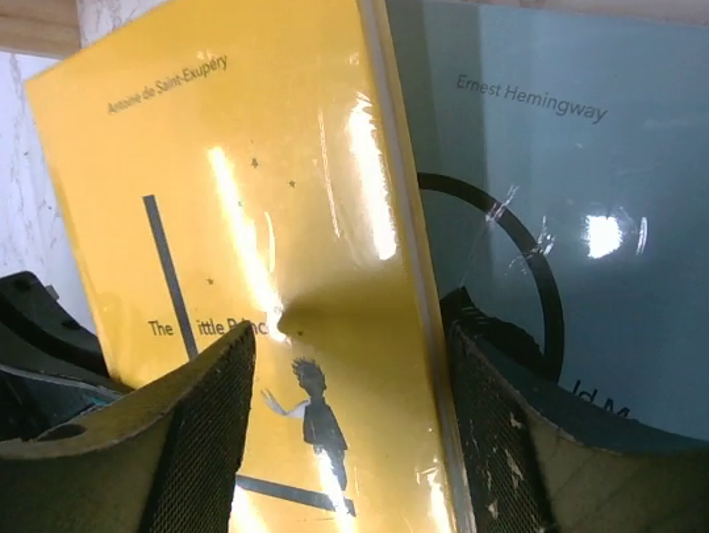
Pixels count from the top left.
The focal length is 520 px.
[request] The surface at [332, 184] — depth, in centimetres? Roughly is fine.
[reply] Approx. 13 cm.
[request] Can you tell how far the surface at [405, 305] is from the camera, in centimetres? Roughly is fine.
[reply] Approx. 12 cm.
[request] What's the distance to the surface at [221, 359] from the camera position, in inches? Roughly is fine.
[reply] Approx. 5 in.
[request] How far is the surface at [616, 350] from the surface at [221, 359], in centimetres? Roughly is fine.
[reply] Approx. 9 cm.
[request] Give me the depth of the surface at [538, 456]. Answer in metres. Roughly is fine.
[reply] Approx. 0.08 m.
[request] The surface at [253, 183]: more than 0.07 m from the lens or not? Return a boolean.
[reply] True
